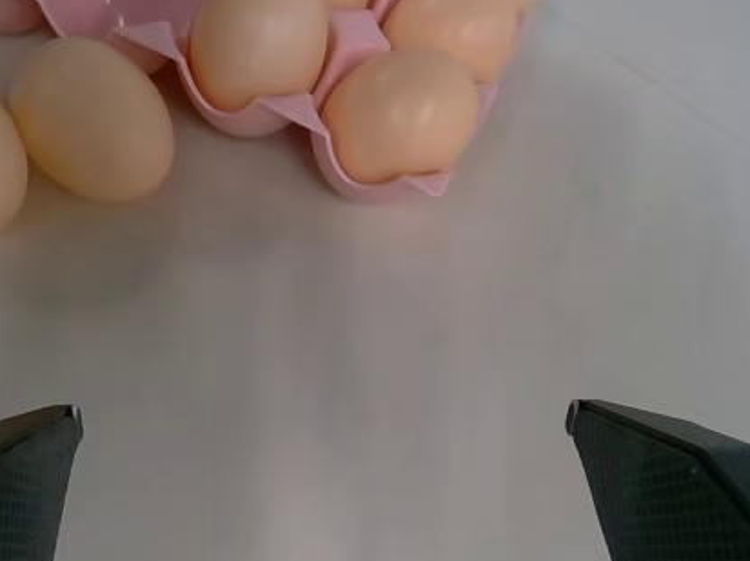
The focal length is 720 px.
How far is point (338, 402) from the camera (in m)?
0.196
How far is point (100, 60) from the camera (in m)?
0.178
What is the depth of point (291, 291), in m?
0.210
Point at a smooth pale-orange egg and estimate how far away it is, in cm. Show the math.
Pixel: (91, 115)
Opposite edges: (44, 171), (143, 72)
Apparent size = sqrt((143 - 44)^2 + (171 - 72)^2) = 140 px
Actual size ≈ 3.6 cm
Depth = focal length * actual size / apparent size = 720 * 3.6 / 140 = 18.5 cm
